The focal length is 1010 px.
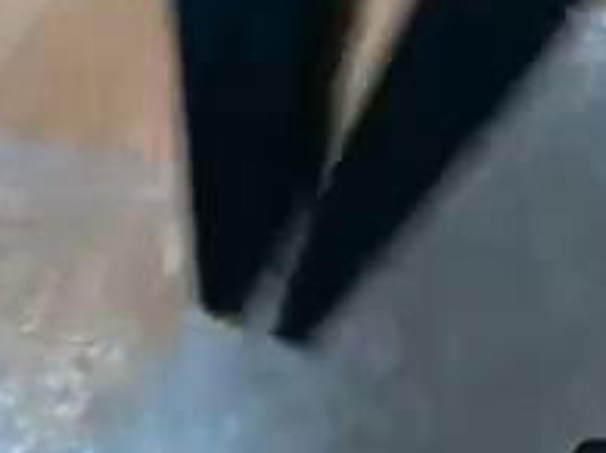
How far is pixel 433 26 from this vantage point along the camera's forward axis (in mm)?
67

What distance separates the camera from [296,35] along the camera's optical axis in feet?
0.219

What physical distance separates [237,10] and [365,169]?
0.047ft

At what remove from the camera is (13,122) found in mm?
251

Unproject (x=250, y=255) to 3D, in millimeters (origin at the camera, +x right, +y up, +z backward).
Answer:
(-4, -2, -78)

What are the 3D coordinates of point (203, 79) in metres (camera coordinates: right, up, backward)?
(-0.006, 0.010, -0.071)

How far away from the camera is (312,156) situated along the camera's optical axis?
0.072 m

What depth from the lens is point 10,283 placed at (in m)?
0.226

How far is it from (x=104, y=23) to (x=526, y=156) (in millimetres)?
153

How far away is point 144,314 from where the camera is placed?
0.216 m

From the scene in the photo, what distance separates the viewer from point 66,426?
7.90 inches

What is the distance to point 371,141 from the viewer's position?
0.073 meters

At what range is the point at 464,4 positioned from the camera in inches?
2.60

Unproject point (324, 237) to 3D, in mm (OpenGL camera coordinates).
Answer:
(2, -1, -79)
